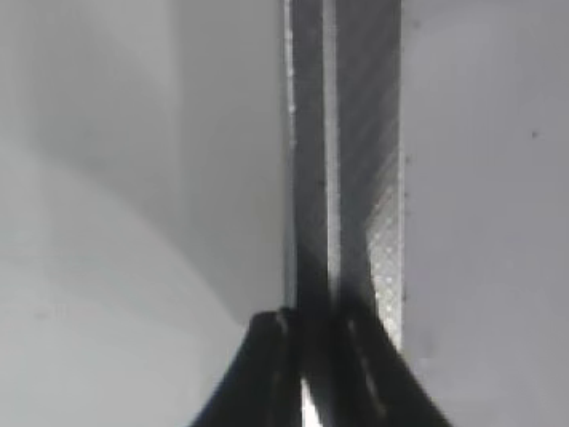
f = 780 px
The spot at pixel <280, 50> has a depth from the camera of 11.4 cm.
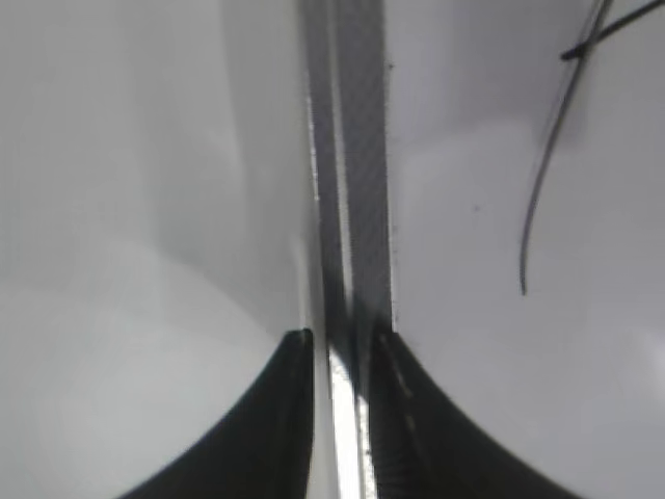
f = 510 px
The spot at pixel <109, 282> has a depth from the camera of 12.3 cm.
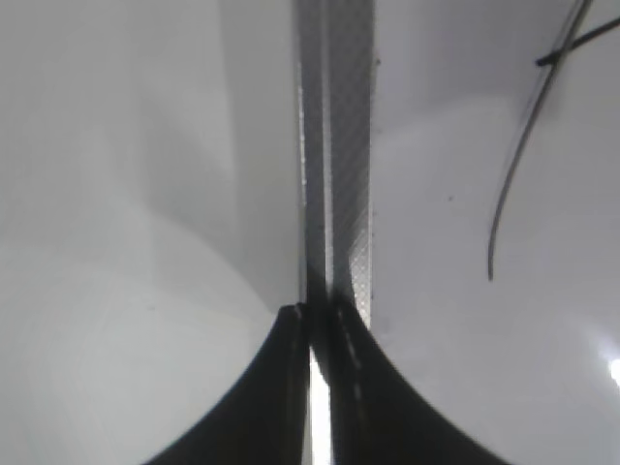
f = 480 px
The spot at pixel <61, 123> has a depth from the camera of 11.1 cm.
